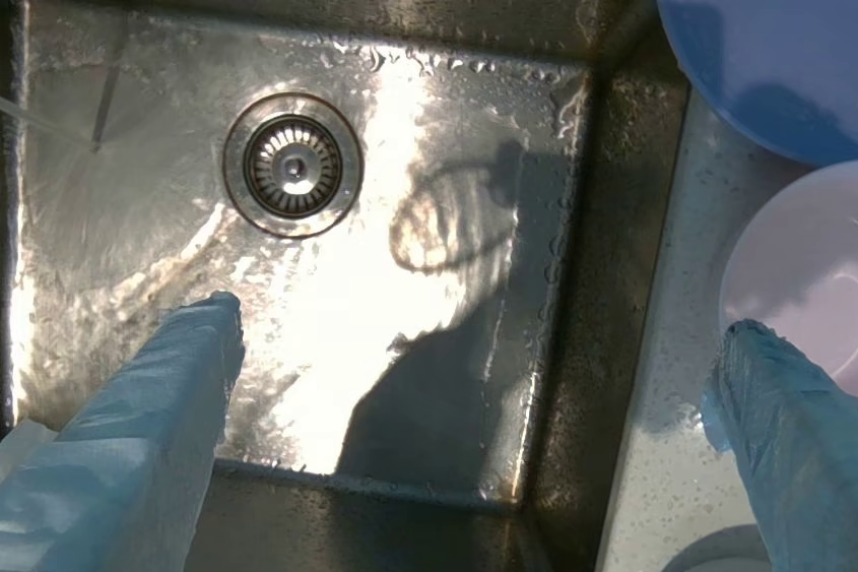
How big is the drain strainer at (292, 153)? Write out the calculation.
Real size ≈ 11.5 cm
Edges: (292, 94), (292, 236)
Apparent size = 236 - 94 = 142 px
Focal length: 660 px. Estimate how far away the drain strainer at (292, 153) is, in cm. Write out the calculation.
Depth = focal length * real size / apparent size = 660 * 11.5 / 142 = 53.5 cm
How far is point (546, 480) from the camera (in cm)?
51.7
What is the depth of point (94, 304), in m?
0.576
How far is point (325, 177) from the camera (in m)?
0.552
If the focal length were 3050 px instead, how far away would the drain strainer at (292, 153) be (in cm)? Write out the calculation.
Depth = focal length * real size / apparent size = 3050 * 11.5 / 142 = 247.0 cm
